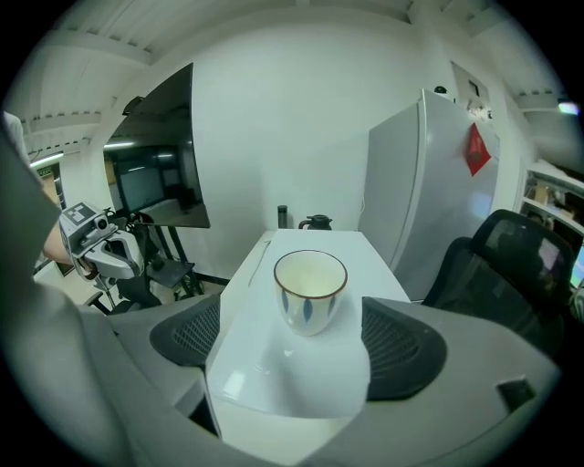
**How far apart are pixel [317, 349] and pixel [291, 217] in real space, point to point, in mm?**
928 millimetres

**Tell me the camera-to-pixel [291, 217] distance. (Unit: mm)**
1027 millimetres

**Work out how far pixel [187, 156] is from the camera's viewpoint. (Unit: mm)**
417 millimetres

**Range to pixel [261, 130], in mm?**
794 millimetres

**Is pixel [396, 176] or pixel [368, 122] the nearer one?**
Pixel [396, 176]

